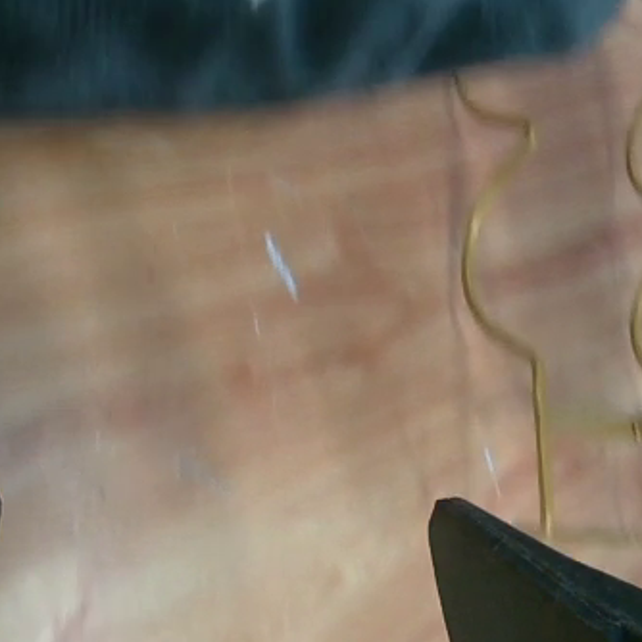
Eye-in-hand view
### Project the fingertip-to-gold rack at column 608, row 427 vector onto the approach axis: how long is it? [inches]
Around 7.1 in to go.

### Could you tell me how far to the left or right the gold rack is from the fingers? [inches]
Maybe 8.4 in right.

